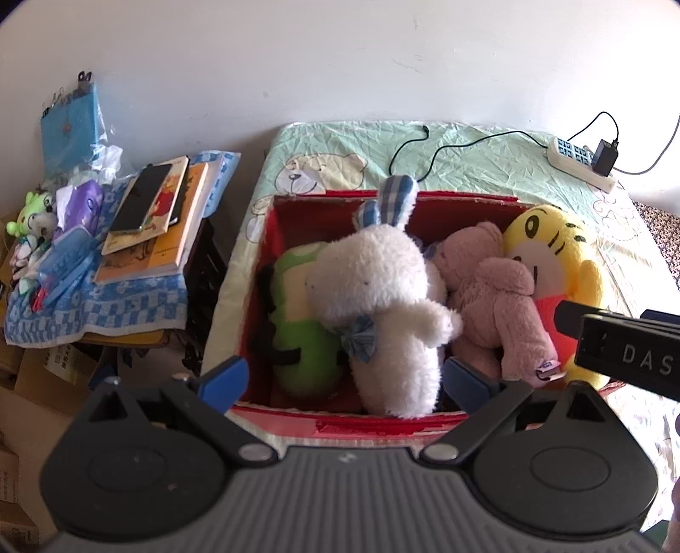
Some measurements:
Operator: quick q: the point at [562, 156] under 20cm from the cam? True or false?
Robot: false
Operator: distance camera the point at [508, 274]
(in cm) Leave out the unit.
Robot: 21.2
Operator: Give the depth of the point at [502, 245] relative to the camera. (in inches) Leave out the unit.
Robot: 9.9
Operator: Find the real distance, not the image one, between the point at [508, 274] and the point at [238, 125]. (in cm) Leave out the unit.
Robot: 63.2
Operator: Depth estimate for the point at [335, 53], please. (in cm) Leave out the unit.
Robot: 48.2
